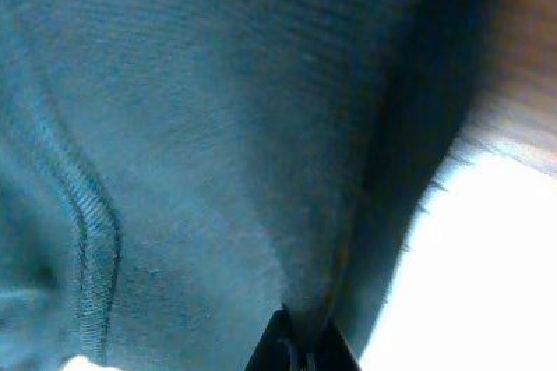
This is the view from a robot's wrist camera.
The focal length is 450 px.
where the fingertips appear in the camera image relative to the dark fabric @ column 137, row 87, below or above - Below.
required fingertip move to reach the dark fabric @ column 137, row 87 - Left 49 mm, up 40 mm and forward 62 mm.
